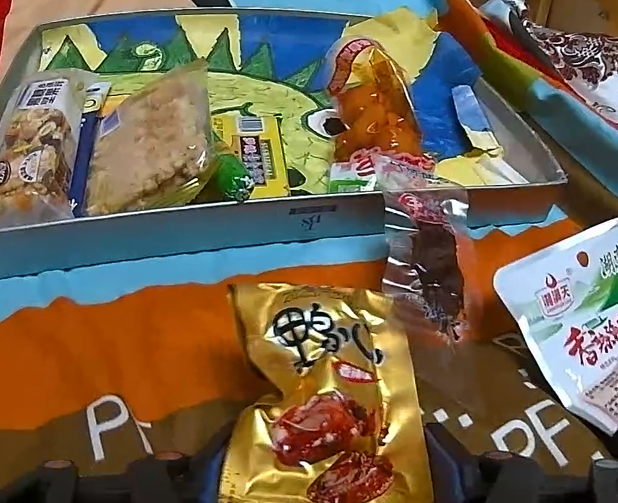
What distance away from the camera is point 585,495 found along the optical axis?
79 millimetres

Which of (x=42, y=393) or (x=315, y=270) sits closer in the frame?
(x=42, y=393)

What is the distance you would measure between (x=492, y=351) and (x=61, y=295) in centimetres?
19.3

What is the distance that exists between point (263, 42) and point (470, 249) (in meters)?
0.282

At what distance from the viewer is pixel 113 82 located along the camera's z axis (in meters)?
0.359

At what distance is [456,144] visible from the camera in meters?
0.358

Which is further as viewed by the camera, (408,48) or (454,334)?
(408,48)

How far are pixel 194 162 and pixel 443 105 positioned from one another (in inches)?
9.23

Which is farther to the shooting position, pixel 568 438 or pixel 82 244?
pixel 82 244

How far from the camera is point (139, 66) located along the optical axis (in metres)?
0.376

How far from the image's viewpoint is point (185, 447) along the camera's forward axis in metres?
0.154

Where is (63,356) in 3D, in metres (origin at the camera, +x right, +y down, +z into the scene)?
(-0.100, 0.040, 0.186)

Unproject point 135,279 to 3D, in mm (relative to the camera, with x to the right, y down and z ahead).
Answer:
(-82, 12, 231)

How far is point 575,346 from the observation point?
19.5 cm

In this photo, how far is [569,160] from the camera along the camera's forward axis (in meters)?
0.347

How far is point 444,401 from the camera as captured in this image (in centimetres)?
18.0

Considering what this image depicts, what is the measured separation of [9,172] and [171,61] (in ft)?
0.653

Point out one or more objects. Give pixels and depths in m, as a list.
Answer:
- gold foil snack pack [324, 424]: 0.128 m
- rice cracker pack [146, 143]: 0.259 m
- shallow grey tray [165, 235]: 0.237 m
- green sausage [233, 173]: 0.236 m
- orange pack [376, 109]: 0.314 m
- nut bar [31, 151]: 0.239 m
